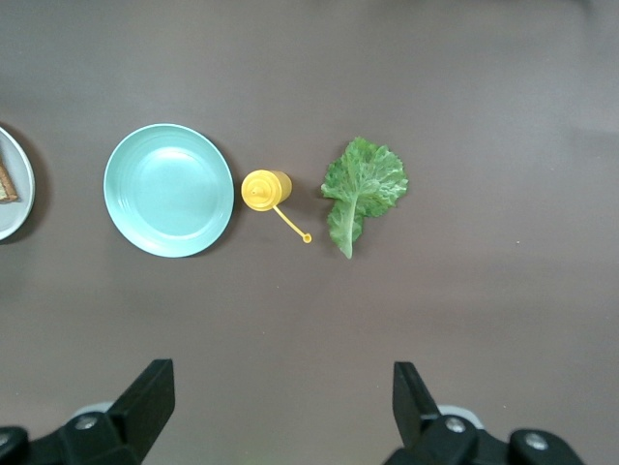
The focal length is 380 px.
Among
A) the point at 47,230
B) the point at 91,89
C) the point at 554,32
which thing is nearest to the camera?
the point at 554,32

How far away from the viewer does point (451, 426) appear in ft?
0.34

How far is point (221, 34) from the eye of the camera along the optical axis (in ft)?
1.77

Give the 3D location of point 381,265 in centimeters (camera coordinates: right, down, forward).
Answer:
(11.0, 5.0, 59.0)

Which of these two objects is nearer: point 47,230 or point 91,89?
point 91,89

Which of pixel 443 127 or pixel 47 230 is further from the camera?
pixel 47 230

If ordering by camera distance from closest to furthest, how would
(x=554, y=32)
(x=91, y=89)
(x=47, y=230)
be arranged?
(x=554, y=32)
(x=91, y=89)
(x=47, y=230)

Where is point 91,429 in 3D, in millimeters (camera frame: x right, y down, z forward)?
(-61, 54, 102)

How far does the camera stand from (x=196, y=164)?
1.864ft

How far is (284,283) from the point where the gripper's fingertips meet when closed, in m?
0.44

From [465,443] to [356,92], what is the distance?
1.709 feet

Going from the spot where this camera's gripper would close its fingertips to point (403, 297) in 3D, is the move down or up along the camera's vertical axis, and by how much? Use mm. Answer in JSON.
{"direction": "down", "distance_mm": 42}

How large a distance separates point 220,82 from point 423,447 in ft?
1.84

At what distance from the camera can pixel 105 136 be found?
572mm

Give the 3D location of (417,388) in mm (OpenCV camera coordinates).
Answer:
(35, 52, 124)

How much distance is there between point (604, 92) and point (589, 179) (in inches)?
4.86

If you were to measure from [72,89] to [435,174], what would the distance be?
565mm

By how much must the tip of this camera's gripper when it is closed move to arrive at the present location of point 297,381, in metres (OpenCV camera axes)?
(-0.014, 0.188, 0.466)

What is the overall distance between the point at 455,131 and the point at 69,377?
0.76 meters

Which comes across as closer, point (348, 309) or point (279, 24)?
point (279, 24)

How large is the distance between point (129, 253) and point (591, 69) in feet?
2.45

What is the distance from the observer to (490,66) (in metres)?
0.53

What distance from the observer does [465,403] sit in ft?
2.04

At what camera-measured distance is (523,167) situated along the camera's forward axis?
0.55m

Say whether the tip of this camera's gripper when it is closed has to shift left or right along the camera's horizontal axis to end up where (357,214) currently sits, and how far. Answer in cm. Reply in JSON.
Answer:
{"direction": "right", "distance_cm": 7.9}

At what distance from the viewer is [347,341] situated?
613 millimetres

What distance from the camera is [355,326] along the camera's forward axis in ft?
2.00
